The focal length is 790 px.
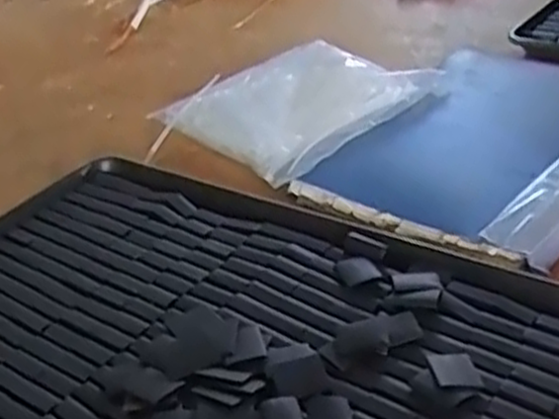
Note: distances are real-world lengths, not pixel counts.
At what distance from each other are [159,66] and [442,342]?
2.015 feet

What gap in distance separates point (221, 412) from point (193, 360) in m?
0.047

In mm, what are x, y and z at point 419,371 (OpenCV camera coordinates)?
(81, 94, 454)

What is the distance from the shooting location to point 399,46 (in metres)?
0.939

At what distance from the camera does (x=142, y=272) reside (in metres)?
0.579

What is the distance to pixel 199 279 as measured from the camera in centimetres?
56.2

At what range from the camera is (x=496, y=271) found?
523 mm

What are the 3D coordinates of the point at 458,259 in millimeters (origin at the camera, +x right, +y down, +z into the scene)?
(123, 34, 539)

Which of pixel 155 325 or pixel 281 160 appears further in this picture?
pixel 281 160

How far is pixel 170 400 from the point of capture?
17.96 inches

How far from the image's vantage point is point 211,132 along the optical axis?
2.454 feet

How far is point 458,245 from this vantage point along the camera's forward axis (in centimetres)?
54.7

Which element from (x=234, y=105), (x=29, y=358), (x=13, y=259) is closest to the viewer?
(x=29, y=358)

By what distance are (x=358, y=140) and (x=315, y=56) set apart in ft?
0.551

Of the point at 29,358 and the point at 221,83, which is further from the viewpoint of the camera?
the point at 221,83

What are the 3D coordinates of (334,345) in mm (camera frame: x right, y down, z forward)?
(34, 83, 483)

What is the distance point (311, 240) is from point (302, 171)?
3.75 inches

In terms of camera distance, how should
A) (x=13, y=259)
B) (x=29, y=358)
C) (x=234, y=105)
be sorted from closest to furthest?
(x=29, y=358)
(x=13, y=259)
(x=234, y=105)

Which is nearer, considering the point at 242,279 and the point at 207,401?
the point at 207,401

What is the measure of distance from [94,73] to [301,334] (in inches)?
22.60

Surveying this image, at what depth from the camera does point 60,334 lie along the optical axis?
0.539 m

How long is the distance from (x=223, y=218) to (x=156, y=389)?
191 millimetres

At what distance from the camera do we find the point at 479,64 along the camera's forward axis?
0.796 metres
